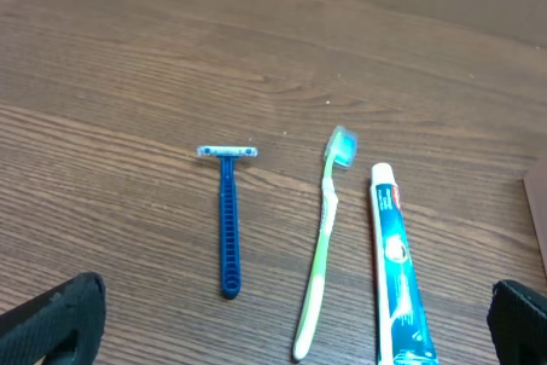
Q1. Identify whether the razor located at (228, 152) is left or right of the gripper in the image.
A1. left

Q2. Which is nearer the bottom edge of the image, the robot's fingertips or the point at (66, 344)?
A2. the point at (66, 344)

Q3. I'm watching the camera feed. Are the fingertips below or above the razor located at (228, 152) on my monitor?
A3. below

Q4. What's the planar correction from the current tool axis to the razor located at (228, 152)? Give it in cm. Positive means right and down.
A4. (-5.3, 5.5)

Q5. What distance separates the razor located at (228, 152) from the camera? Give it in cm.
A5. 29.2

